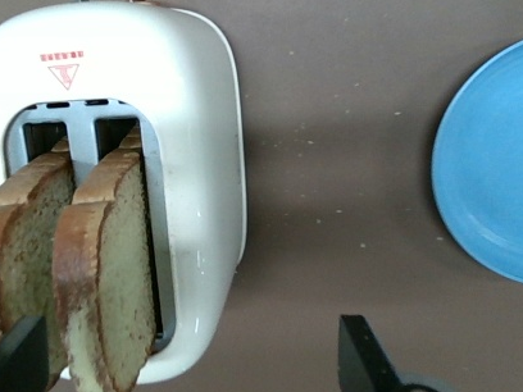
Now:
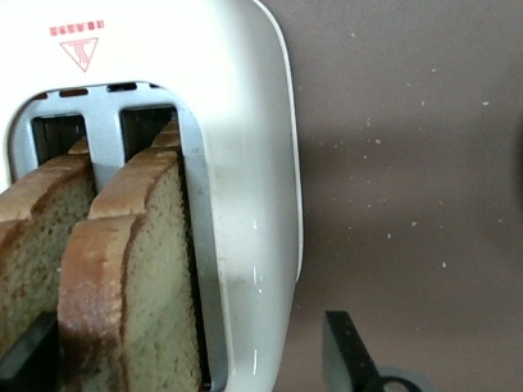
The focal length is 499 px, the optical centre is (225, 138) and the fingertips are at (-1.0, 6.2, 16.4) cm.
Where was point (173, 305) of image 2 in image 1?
[134, 270]
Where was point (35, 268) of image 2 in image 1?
[30, 240]
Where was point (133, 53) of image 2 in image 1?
[107, 76]
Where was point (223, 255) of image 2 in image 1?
[173, 232]
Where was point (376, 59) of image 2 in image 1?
[310, 73]
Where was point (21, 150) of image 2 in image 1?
[14, 149]
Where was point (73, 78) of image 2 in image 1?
[58, 94]
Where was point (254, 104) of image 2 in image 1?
[199, 117]
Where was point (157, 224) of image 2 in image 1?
[122, 208]
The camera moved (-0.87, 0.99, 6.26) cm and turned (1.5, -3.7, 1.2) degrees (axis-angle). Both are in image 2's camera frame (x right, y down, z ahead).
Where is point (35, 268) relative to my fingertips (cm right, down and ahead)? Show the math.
In image 1: (30, 240)
Lens distortion: small
Corrected for the turn = (30, 240) rotated by (-1.5, 3.7, -1.2) degrees = (68, 255)
Parallax in x = 68 - 35 = 33 px
Pixels from centre = 68 - 225 = -157 px
Depth = (focal length · move right - pixels from centre · move ahead) / parallax = (499 · (-0.87) - (-157) · 6.26) / 33 = (-434.13 - (-982.82)) / 33 = 548.69 / 33 = 16.6 cm
Right of the camera = (x - centre x) · depth / focal length = (35 - 225) · 16.6 / 499 = -6.3 cm
Down from the camera = (y - centre y) · depth / focal length = (268 - 138) · 16.6 / 499 = 4.3 cm
From the fingertips = (right, down, depth) - fingertips = (-6.3, 4.3, 16.6) - (-1.0, 6.2, 16.4) = (-5.3, -1.9, 0.2) cm
Between the fingers? no
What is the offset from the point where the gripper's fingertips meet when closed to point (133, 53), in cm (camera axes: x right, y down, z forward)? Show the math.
In image 1: (107, 76)
Lens distortion: small
Corrected for the turn = (107, 76) rotated by (-1.5, 3.7, -1.2) degrees = (140, 92)
Parallax in y = 92 - 53 = 39 px
Pixels from centre = 92 - 138 = -46 px
Depth = (focal length · move down - pixels from centre · move ahead) / parallax = (499 · 0.99 - (-46) · 6.26) / 39 = (494.01 - (-287.96)) / 39 = 781.97 / 39 = 20.1 cm
Right of the camera = (x - centre x) · depth / focal length = (133 - 225) · 20.1 / 499 = -3.7 cm
Down from the camera = (y - centre y) · depth / focal length = (53 - 138) · 20.1 / 499 = -3.4 cm
From the fingertips = (right, down, depth) - fingertips = (-3.7, -3.4, 20.1) - (-1.0, 6.2, 16.4) = (-2.7, -9.6, 3.7) cm
Between the fingers? no
